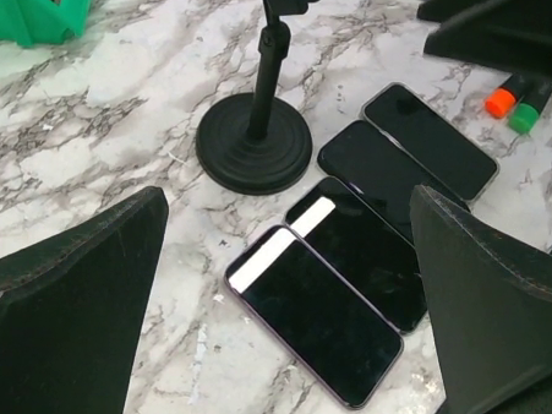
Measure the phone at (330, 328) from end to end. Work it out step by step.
Physical span ≈ 14.5 cm
Endpoints: (250, 247), (381, 379)
Span in pixels = √((381 - 250)² + (379 - 247)²) = 186 px
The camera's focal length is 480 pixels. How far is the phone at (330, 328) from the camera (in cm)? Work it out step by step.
Depth = focal length · physical span / span in pixels = 480 · 14.5 / 186 = 37.4 cm
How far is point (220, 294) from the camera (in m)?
0.382
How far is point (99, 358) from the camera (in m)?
0.102
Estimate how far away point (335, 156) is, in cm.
47.1
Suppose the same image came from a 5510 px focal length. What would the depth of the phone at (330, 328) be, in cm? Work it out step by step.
Depth = focal length · physical span / span in pixels = 5510 · 14.5 / 186 = 429.5 cm
